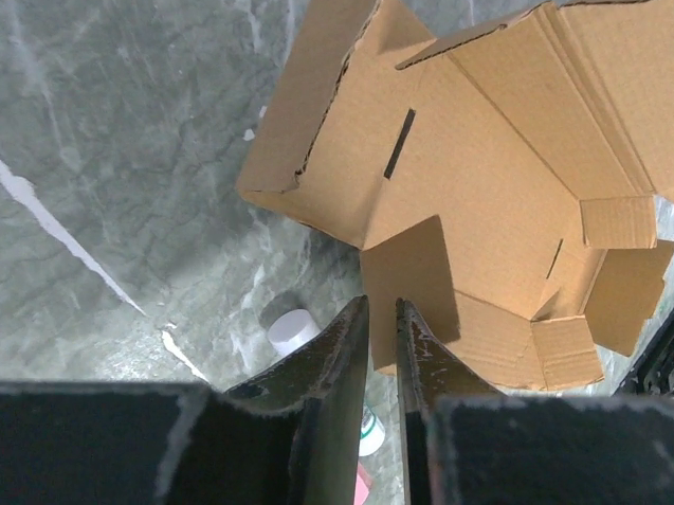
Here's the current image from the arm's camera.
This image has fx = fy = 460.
What forward distance along the gripper's axis separates the fingertips from the paper box near (478, 149) in cm? Answer in a sentence.
In the gripper's forward direction, the gap from the tips to the paper box near (478, 149) measures 9.7 centimetres.

Is the paper box near (478, 149) left or right of the robot hand? Answer in a sentence.
Relative to the end effector, the paper box near (478, 149) falls on the right.

